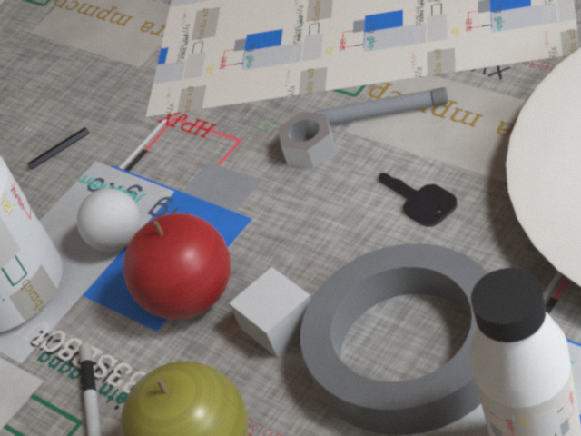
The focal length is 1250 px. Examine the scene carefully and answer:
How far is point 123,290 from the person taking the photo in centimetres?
77.0

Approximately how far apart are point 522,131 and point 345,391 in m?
0.201

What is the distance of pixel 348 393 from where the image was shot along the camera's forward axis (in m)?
0.646

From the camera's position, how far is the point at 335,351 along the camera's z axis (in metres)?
0.666

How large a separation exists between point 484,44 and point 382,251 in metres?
0.203

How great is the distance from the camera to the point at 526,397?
0.547 metres

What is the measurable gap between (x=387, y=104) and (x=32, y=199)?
24.9cm

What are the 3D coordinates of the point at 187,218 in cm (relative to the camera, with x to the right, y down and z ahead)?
(-5.9, 0.0, 72.0)

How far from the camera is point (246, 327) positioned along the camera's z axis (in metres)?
0.713

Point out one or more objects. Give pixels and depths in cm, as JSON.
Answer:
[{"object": "marker", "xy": [385, 105], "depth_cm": 80.7}, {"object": "block", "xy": [271, 311], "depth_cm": 69.6}, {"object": "nut", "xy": [303, 132], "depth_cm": 81.4}]

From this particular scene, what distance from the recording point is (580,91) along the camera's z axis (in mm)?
761

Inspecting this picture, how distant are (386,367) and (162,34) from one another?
0.367m

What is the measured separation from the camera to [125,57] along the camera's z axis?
0.929 meters

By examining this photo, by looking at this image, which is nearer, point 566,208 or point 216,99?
point 566,208

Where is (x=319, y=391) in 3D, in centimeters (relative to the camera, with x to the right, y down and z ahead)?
(1.5, 9.3, 67.3)

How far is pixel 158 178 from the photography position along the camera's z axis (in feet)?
2.723

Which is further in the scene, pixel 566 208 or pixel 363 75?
pixel 363 75
